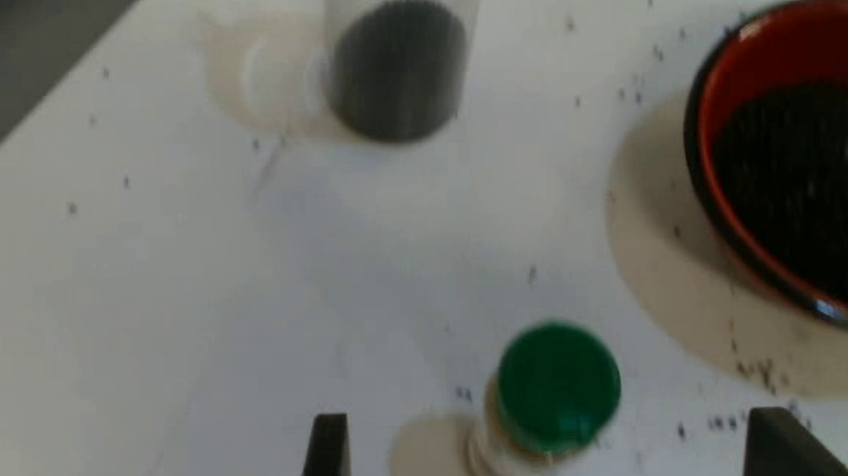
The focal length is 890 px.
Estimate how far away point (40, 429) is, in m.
0.361
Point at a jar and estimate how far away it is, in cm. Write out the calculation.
Pixel: (555, 391)
Endpoints: (494, 377), (582, 449)
Size in the image = √((582 − 494)² + (449 − 377)²) = 114 px
True size ≈ 3.4 cm
Distance from the camera = focal length × true size ÷ size in the image = 890 × 3.4 ÷ 114 = 26.5 cm
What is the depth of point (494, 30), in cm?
44.4
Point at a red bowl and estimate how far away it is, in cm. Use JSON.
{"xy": [794, 42], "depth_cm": 38.6}
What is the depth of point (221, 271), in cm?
39.0
